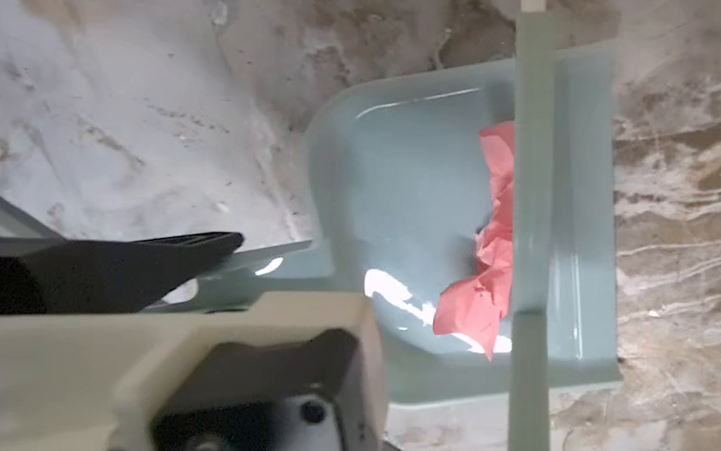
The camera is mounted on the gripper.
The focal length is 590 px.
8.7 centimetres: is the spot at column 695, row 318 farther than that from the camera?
Yep
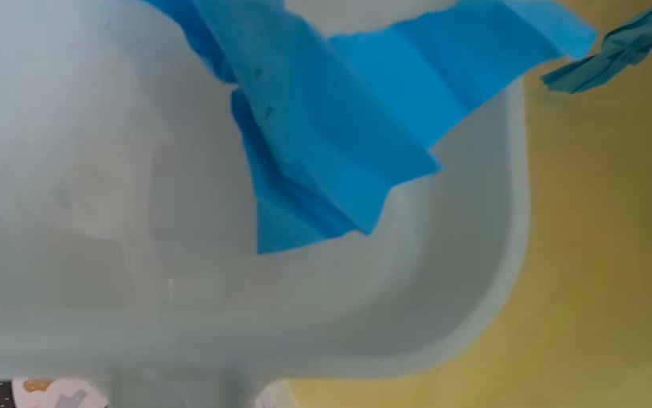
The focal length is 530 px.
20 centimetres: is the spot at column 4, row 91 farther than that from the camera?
Nope
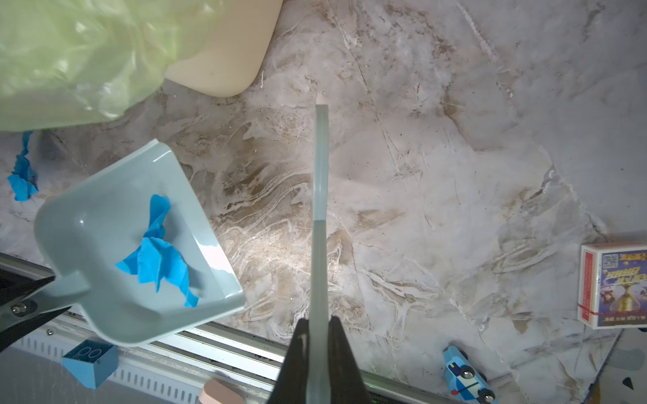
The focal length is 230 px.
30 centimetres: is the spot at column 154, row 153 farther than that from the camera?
Nope
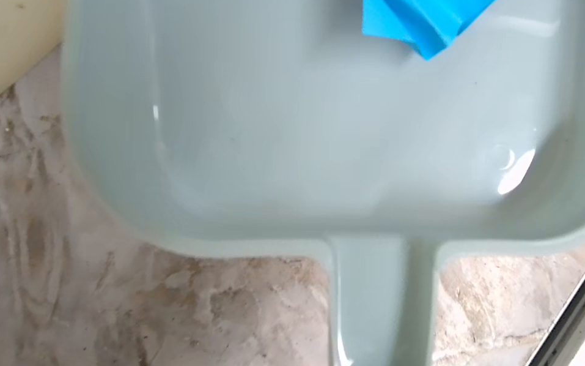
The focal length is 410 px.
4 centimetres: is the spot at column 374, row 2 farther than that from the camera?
Yep
